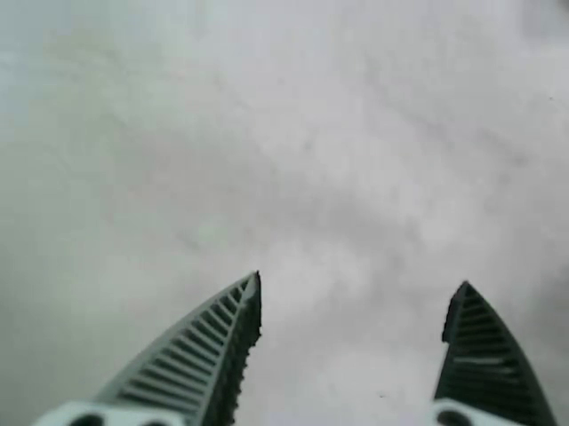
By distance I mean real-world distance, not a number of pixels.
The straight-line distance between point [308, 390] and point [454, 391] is 6.8 centimeters.
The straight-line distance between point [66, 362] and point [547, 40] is 19.2 centimeters.
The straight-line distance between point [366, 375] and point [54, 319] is 11.3 centimeters.
